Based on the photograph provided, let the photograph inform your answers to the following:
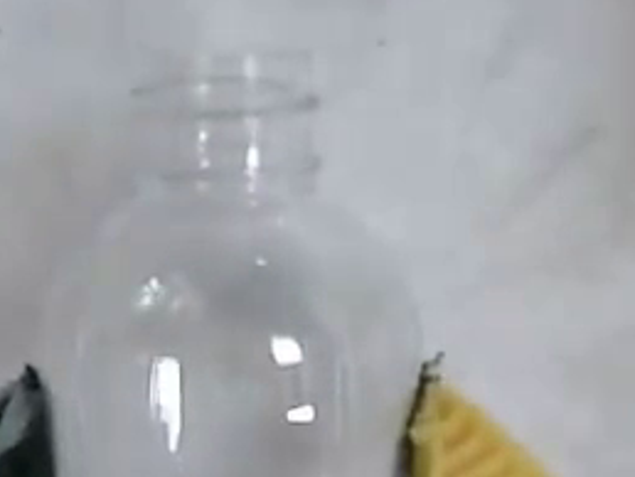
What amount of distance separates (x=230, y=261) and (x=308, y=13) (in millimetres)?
29

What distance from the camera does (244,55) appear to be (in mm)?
124

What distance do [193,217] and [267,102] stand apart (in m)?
0.015

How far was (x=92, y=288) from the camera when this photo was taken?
125 mm

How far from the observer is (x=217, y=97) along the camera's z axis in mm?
124

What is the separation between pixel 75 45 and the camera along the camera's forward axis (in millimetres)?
121

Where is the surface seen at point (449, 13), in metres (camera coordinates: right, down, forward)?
(0.014, -0.025, 0.126)

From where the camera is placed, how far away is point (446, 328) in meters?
0.137

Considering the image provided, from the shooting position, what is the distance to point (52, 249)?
0.417 feet

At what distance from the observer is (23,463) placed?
4.47 inches

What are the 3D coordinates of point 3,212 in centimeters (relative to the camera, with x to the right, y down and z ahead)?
(-3.6, -0.3, 12.5)

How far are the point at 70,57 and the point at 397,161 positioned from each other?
1.52 inches

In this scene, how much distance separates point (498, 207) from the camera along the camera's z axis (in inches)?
5.25

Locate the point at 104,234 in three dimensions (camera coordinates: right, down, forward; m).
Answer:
(-0.024, 0.000, 0.126)

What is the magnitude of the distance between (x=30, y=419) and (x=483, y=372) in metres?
0.055

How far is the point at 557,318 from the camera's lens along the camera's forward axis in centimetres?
13.9

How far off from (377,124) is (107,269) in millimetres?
35

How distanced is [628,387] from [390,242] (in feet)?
0.116
